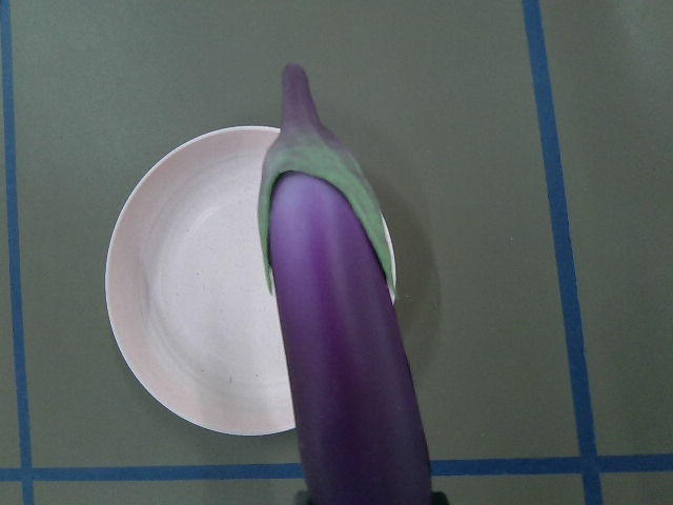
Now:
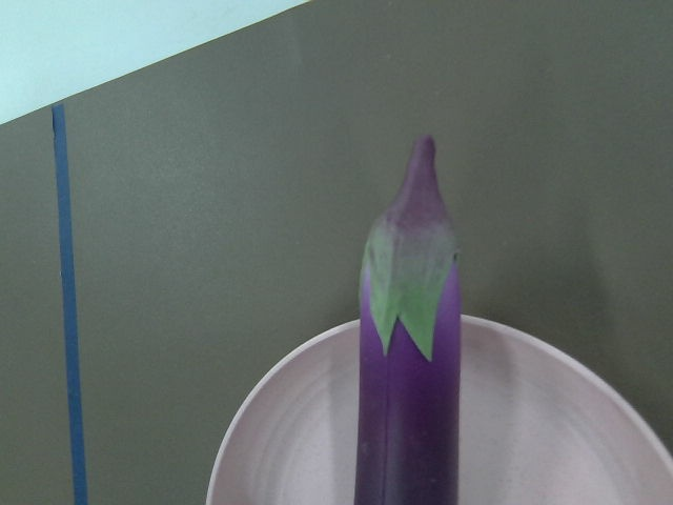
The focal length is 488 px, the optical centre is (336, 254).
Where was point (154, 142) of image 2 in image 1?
[81, 16]
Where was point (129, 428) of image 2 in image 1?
[54, 224]
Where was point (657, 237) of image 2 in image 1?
[398, 95]
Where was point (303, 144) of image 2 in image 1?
[191, 24]
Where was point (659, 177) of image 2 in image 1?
[404, 58]
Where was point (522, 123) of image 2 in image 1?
[331, 19]
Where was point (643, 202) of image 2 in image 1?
[393, 73]
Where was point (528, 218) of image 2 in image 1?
[328, 81]
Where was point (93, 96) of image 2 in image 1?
out of view
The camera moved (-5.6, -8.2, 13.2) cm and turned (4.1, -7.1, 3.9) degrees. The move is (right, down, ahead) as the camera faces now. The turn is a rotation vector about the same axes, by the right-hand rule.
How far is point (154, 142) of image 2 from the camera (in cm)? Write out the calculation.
Same point in image 1: (81, 16)
Lens distortion: small
With the camera's turn undone = (81, 16) rotated by (-4.1, 7.1, -3.9) degrees = (147, 84)
Shift in y = 84 − 142 = -58 px
Pixels from centre = 84 − 254 = -170 px
Depth = (focal length × move down − pixels from centre × move ahead) ÷ shift = (488 × (-8.2) − (-170) × 13.2) ÷ (-58) = (-4001.6 − (-2244)) ÷ (-58) = -1757.6 ÷ (-58) = 30.3 cm
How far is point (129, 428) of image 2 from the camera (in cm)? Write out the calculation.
Same point in image 1: (54, 224)
Lens distortion: small
With the camera's turn undone = (54, 224) rotated by (-4.1, 7.1, -3.9) degrees = (130, 276)
Shift in y = 276 − 428 = -152 px
Pixels from centre = 276 − 254 = 22 px
Depth = (focal length × move down − pixels from centre × move ahead) ÷ shift = (488 × (-8.2) − 22 × 13.2) ÷ (-152) = (-4001.6 − 290.4) ÷ (-152) = -4292 ÷ (-152) = 28.2 cm
